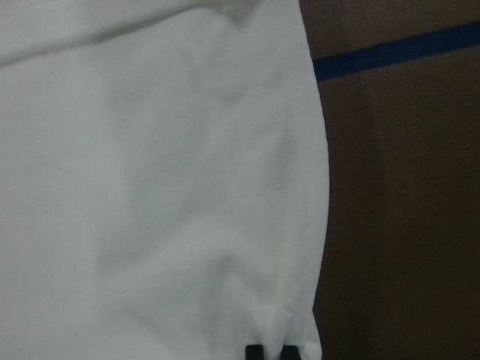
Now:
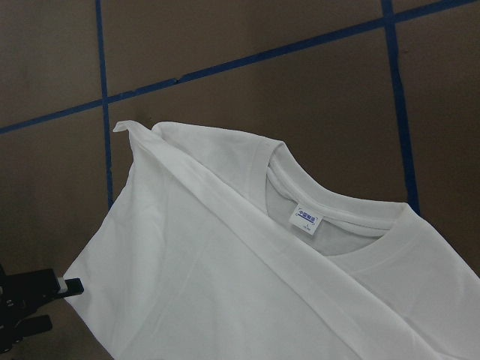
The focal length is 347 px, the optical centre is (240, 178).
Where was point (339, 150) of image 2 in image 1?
out of view
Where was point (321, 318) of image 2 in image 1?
out of view
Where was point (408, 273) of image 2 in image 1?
out of view
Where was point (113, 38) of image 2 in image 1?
out of view
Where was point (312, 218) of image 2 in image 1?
out of view
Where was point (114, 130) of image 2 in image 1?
out of view
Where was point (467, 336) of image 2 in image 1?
out of view
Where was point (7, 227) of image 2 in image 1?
out of view
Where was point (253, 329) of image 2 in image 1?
out of view
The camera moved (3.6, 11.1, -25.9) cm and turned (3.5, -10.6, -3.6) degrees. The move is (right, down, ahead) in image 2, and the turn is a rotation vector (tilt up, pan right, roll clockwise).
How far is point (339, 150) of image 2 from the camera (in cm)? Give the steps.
Match in image 1: out of view, so can't triangulate
Estimated depth ≈ 37.5 cm
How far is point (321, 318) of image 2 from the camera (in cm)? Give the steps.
Match in image 1: out of view, so can't triangulate
Estimated depth ≈ 37.1 cm
